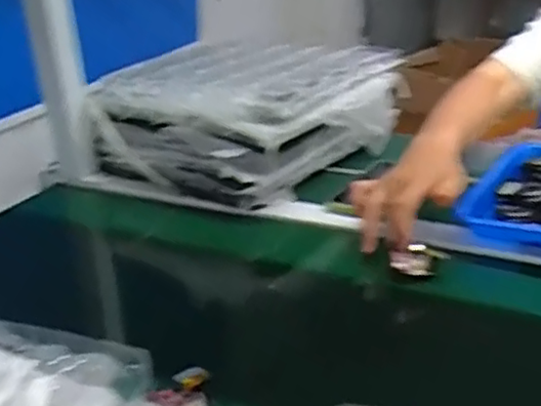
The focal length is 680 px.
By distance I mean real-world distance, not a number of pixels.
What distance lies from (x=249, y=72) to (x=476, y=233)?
376 mm

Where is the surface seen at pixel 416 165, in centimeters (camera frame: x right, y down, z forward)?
(15.0, -3.8, 70.7)

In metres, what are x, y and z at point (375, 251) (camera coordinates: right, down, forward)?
(0.105, 0.049, 0.687)

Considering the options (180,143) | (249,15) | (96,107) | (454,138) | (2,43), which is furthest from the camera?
(249,15)

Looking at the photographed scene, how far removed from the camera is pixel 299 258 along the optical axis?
890 millimetres

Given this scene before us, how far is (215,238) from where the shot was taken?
84.0cm

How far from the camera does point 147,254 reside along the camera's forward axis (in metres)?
0.867

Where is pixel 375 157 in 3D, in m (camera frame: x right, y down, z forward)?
(0.140, -0.061, 0.915)

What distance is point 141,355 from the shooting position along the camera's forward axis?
1.337ft

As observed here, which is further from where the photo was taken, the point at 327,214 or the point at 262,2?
the point at 262,2

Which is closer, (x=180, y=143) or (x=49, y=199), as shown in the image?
(x=180, y=143)

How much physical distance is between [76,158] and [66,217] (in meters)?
0.083

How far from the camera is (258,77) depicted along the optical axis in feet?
2.843

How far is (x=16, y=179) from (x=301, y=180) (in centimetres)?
109.2

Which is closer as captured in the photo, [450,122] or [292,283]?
[450,122]

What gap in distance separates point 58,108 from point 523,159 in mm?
580

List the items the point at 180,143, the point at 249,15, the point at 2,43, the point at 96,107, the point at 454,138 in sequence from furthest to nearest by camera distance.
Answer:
the point at 249,15, the point at 2,43, the point at 96,107, the point at 180,143, the point at 454,138

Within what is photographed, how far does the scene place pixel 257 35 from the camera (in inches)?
96.24

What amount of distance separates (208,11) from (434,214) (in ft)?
5.695

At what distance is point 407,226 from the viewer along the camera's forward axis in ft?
2.173

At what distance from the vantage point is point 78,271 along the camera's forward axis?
3.077 ft

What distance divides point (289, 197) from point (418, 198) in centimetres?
19.7

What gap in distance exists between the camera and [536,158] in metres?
0.819
